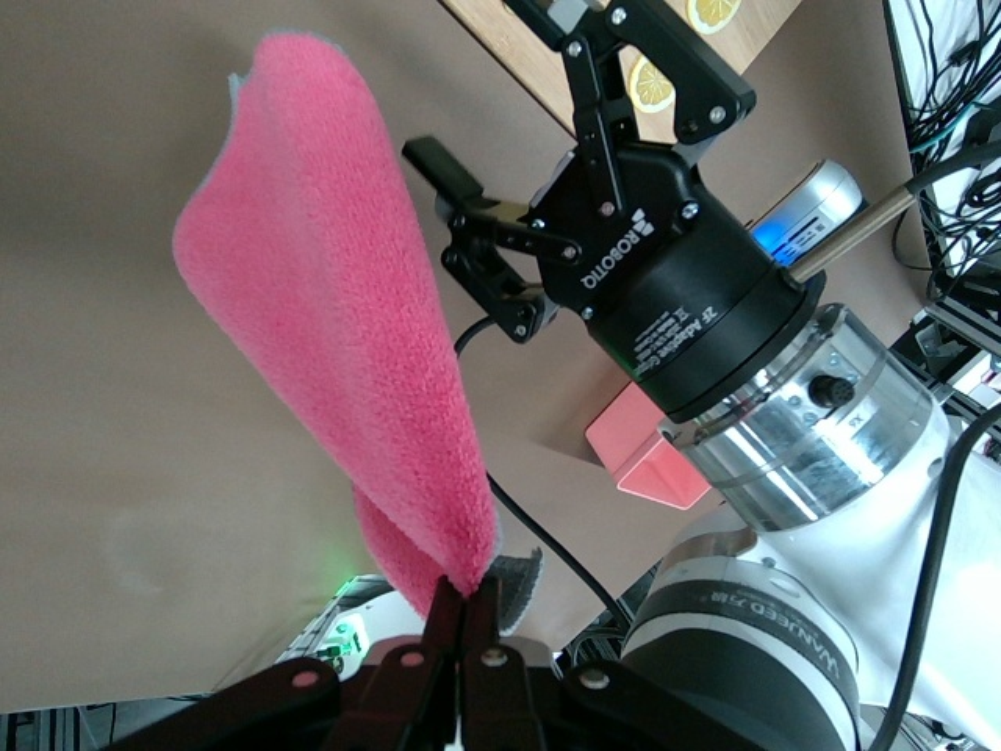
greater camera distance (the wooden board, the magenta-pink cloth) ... the wooden board
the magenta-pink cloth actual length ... 16.1 cm
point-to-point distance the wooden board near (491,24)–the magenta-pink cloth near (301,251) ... 35.9 cm
